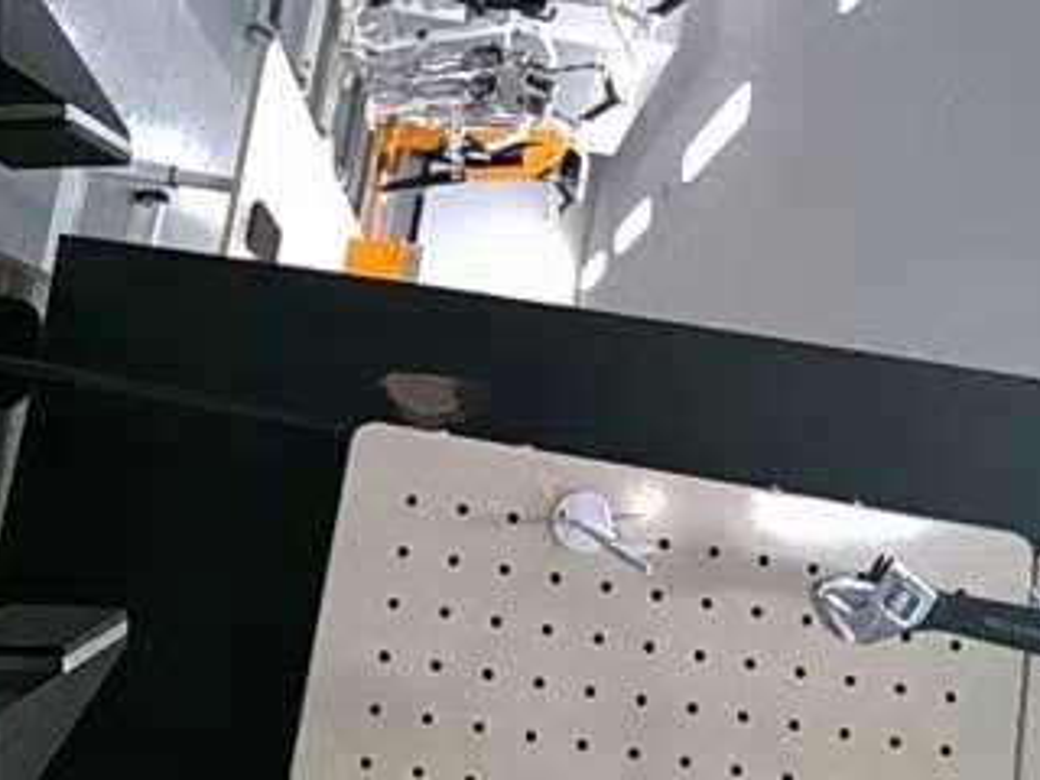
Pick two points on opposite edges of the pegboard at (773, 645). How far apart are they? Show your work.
Real size ≈ 39.8 cm
Opposite edges: (326, 601), (1022, 670)
Apparent size = √((1022 − 326)² + (670 − 601)²) = 699 px
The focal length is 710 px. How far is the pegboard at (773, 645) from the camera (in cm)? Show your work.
Depth = focal length × real size / apparent size = 710 × 39.8 / 699 = 40.4 cm
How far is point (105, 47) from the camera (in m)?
1.80
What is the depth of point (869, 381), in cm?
48.1
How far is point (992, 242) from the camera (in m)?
2.39
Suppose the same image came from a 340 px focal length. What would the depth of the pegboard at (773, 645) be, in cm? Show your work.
Depth = focal length × real size / apparent size = 340 × 39.8 / 699 = 19.4 cm
